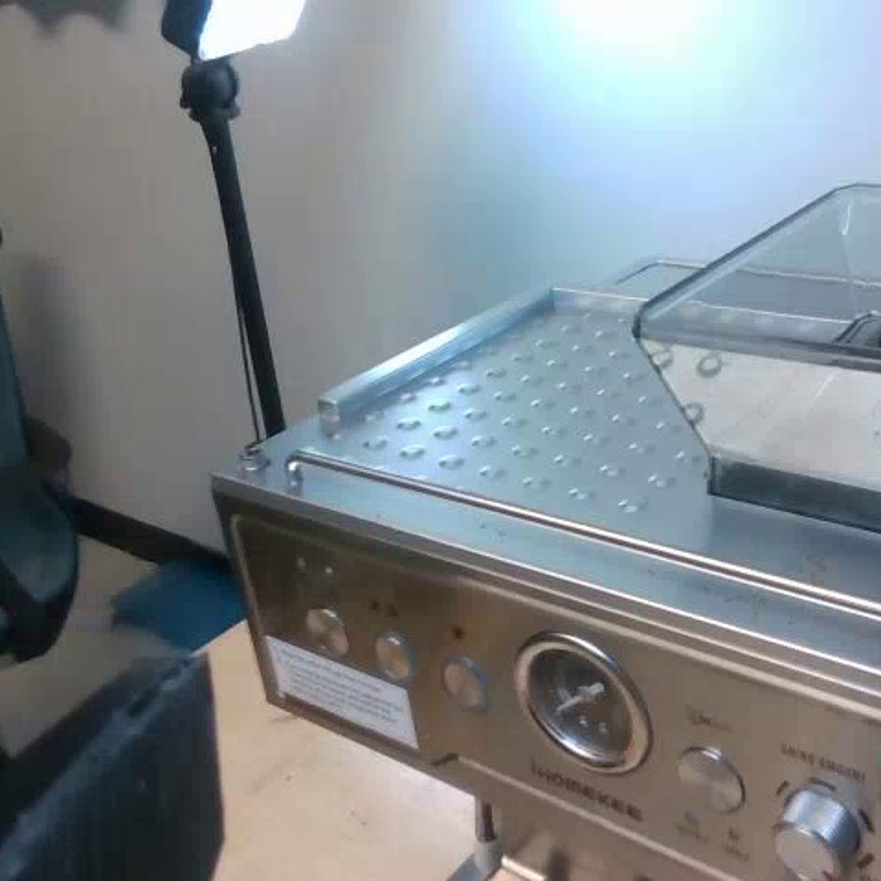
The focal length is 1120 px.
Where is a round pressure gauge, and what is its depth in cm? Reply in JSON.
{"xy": [575, 689], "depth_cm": 32.4}
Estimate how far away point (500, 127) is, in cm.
140.0
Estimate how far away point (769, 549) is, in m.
0.312
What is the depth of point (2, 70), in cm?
209.7
